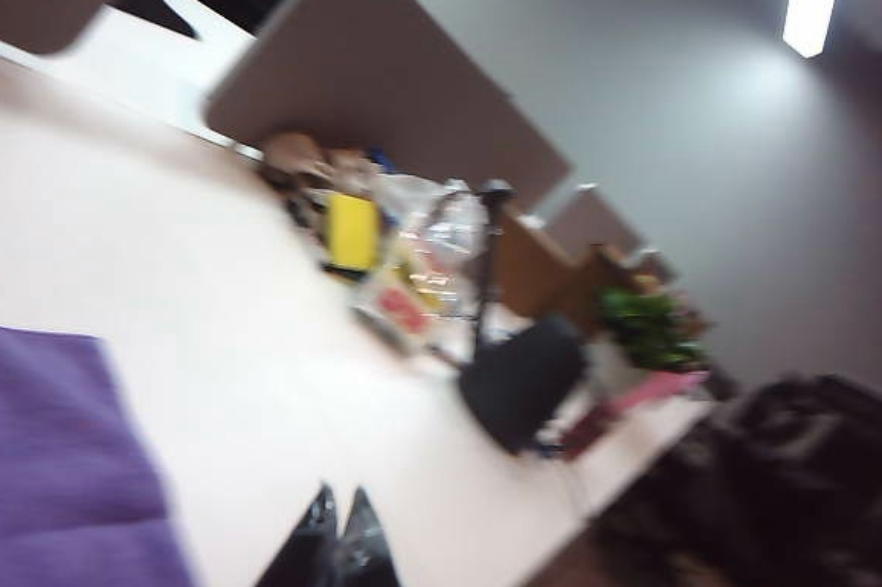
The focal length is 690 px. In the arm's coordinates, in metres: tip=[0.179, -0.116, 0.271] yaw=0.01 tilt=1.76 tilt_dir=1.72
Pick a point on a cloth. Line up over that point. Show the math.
Cloth: at (14, 467)
Going straight down, the gripper lands: below the image
Offset right in the image: about -0.061 m
Offset up in the image: about 0.244 m
Image right, in the arm's axes = (cos(yaw), sin(yaw)) = (cos(0.01), sin(0.01)) = (1.000, 0.010)
Image up, in the arm's axes = (-sin(yaw), cos(yaw)) = (-0.010, 1.000)
Move = offset right * image right + offset up * image up = -0.061 * (1.000, 0.010) + 0.244 * (-0.010, 1.000) = (-0.063, 0.243) m
New position = tip + move = (0.179, -0.116) + (-0.063, 0.243) = (0.116, 0.127) m
Distance to move = sqrt((-0.063)^2 + 0.243^2) = 0.251 m
Already lined up (within 0.02 m)? 0.251 >= 0.02, so no
